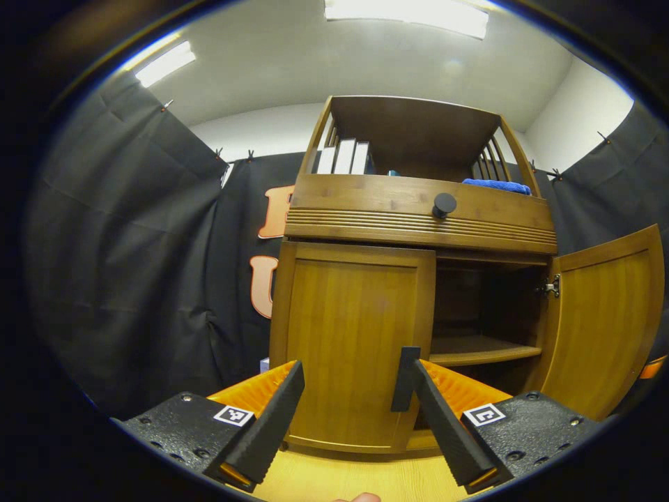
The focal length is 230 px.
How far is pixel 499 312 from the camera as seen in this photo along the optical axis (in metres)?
0.486

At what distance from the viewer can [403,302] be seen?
0.351 meters

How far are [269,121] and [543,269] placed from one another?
2.586 m

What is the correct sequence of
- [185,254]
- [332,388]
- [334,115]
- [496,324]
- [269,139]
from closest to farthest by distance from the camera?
1. [332,388]
2. [496,324]
3. [334,115]
4. [185,254]
5. [269,139]

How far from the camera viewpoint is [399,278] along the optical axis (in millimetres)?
362

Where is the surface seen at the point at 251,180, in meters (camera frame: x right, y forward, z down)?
(-0.490, 1.174, -0.461)

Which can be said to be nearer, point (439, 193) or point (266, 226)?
point (439, 193)

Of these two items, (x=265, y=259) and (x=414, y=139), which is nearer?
(x=414, y=139)

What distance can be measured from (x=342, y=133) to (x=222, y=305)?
1.027 meters

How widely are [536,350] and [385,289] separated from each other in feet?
1.221

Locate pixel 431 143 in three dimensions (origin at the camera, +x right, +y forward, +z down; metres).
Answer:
(0.350, 0.695, -0.467)

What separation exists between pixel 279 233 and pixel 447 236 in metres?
0.811

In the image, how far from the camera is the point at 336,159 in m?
0.575

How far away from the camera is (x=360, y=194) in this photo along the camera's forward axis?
0.406 meters

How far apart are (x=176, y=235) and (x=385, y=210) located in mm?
946

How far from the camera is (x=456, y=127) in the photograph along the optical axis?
582 millimetres

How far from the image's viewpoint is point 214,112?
2.029m

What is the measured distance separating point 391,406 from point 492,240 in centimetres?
37.8

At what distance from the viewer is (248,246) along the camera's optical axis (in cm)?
105.8

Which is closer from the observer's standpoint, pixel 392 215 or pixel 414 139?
pixel 392 215

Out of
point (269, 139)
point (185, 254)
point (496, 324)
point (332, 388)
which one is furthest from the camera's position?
point (269, 139)

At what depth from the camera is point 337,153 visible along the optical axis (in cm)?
57.6

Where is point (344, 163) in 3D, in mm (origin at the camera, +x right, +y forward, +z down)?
(21, 535, -256)
